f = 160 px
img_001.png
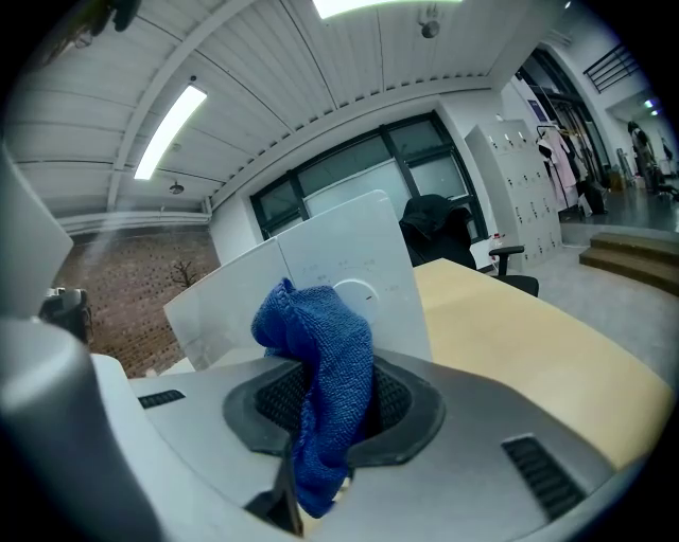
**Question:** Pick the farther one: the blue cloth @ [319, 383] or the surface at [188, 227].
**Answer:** surface at [188, 227]

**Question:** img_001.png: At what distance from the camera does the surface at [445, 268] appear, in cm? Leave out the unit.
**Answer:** 64

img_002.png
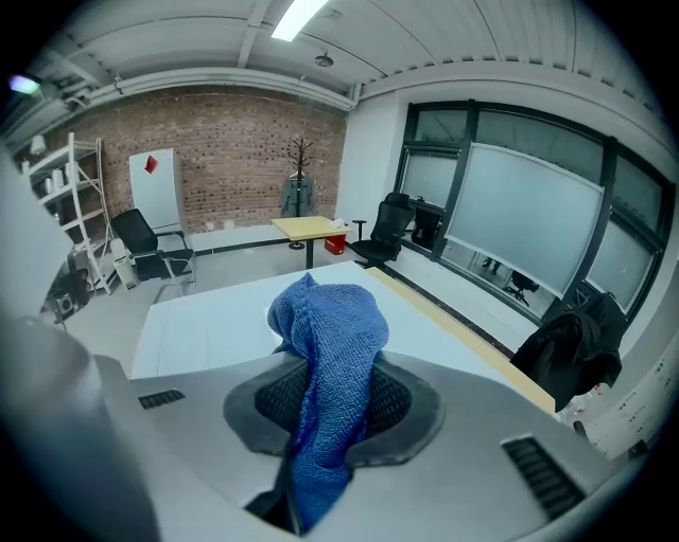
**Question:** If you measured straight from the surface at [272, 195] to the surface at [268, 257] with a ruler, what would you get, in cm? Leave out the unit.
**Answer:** 104

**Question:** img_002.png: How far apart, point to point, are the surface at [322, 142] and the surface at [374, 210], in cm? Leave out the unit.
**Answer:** 159

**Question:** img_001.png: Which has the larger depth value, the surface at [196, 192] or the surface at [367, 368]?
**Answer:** surface at [196, 192]

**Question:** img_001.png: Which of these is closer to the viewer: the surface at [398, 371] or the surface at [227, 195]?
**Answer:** surface at [398, 371]

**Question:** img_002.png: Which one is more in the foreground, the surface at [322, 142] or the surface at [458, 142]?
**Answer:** surface at [458, 142]

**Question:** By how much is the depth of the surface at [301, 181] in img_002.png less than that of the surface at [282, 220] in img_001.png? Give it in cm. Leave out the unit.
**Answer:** 43

